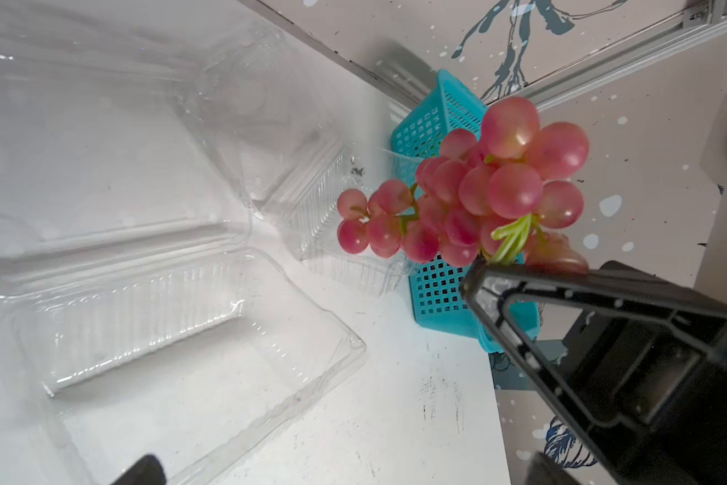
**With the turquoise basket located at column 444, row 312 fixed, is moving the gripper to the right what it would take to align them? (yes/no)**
yes

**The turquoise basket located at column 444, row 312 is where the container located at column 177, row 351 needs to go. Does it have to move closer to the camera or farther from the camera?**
farther

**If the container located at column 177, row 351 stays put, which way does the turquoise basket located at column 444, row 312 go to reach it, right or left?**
left

